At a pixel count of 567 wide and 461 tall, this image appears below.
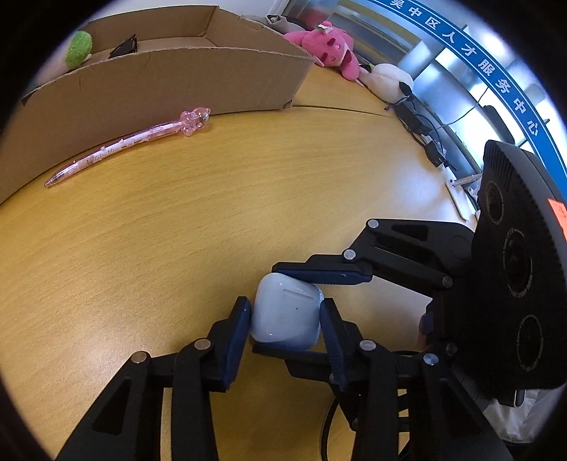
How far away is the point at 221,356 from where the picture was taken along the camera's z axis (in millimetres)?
70

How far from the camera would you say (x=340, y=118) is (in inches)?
11.61

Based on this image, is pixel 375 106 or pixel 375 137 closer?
pixel 375 137

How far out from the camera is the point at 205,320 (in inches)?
4.51

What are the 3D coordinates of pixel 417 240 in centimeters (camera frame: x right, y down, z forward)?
(8.1, -0.2, 11.6)

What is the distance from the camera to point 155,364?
0.203 feet

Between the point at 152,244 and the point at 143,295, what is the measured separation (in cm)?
3.2

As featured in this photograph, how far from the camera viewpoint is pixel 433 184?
365 mm

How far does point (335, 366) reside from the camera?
0.237 ft

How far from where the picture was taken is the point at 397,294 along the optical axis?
188mm

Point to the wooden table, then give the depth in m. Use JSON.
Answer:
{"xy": [212, 220], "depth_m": 0.141}

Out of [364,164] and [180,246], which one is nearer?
[180,246]

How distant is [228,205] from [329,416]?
16.9cm

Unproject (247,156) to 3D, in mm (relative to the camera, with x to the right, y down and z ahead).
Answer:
(-33, -76, 177)

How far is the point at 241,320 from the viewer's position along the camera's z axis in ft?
0.307

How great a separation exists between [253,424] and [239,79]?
0.862 ft

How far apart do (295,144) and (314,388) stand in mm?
222

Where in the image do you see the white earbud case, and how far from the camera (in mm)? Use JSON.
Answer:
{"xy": [285, 315], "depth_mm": 109}

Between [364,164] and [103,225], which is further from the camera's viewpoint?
[364,164]
